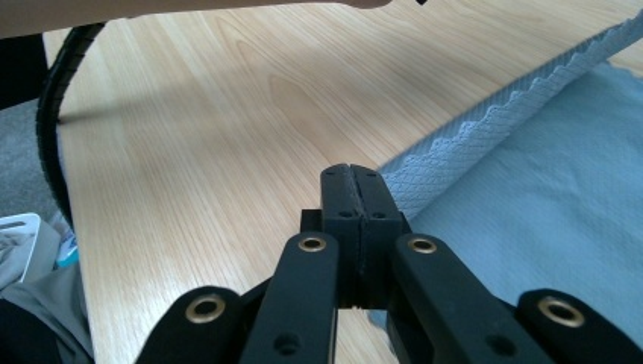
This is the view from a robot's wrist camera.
Now determine: the cloth seen at (546, 197) or the surface at (499, 23), which is farther from the camera?
Answer:
It's the surface at (499, 23).
Now determine: the surface at (210, 234) or the surface at (472, 106), which is farther from the camera?
Answer:
It's the surface at (472, 106).
Now determine: the surface at (228, 49) or the surface at (622, 203), which is farther from the camera?
Answer:
It's the surface at (228, 49).
Now determine: the surface at (411, 108) or the surface at (578, 43), which is farther from the camera?
Answer:
It's the surface at (578, 43).
